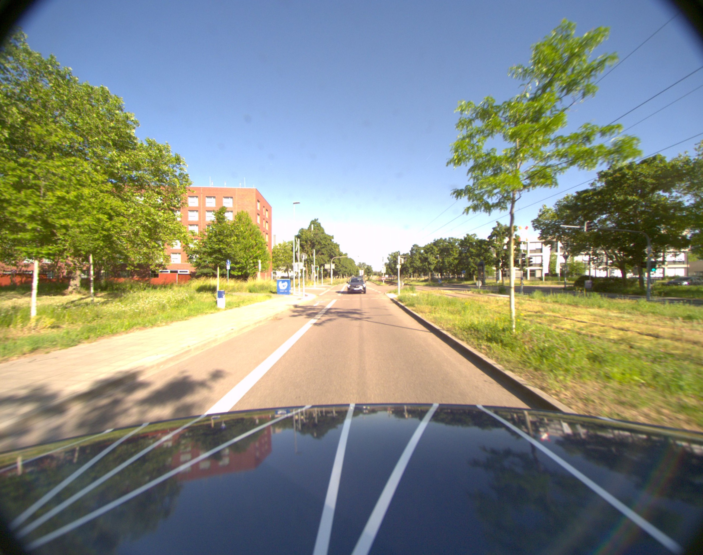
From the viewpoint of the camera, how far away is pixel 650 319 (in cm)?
810

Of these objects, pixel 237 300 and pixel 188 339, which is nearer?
pixel 188 339

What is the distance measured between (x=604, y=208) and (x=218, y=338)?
36651 mm

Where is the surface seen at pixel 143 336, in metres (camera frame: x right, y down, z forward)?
(-5.89, 1.59, 6.95)

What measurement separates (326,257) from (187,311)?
133ft

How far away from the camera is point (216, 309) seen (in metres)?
11.5

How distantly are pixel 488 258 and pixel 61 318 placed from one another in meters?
55.6

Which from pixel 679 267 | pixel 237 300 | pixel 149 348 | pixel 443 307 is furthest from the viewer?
pixel 679 267

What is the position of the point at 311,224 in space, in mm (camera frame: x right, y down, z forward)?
(-8805, -11883, 52920)

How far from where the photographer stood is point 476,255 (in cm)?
5839

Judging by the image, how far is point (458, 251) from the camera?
70.3m

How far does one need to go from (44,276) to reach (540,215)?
7652 centimetres

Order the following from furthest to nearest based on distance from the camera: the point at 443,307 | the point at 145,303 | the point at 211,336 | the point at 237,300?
the point at 237,300, the point at 145,303, the point at 443,307, the point at 211,336

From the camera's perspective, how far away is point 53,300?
14471mm

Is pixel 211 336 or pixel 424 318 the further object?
pixel 424 318

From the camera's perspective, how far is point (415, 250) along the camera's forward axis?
59464 millimetres

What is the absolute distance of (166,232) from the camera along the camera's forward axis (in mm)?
17600

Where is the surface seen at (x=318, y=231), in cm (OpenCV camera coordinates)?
(-724, -1036, 5189)

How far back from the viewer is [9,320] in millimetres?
7201

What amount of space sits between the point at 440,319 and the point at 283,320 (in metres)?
6.16

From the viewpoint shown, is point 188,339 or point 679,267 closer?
point 188,339

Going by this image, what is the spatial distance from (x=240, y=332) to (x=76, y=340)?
3.64 m

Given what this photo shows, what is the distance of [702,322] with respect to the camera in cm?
773
